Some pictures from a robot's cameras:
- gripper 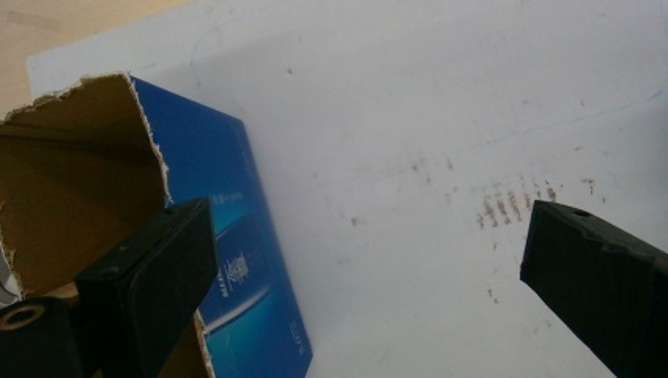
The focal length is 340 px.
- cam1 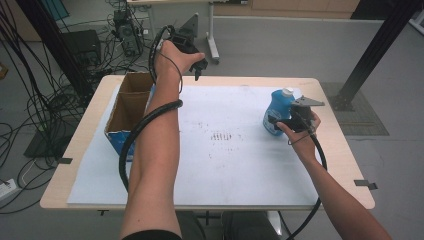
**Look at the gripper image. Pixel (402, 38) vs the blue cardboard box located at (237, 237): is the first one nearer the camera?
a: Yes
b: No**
b

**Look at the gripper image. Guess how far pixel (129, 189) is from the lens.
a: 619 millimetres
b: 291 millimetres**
b

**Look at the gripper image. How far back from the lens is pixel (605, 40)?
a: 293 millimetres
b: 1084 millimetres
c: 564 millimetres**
a

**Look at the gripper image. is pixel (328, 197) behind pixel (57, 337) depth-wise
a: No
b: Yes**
b

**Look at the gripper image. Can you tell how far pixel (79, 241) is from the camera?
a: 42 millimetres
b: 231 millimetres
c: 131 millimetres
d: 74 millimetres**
b

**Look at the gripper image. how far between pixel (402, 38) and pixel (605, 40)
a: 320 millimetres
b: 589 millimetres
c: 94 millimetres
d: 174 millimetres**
d

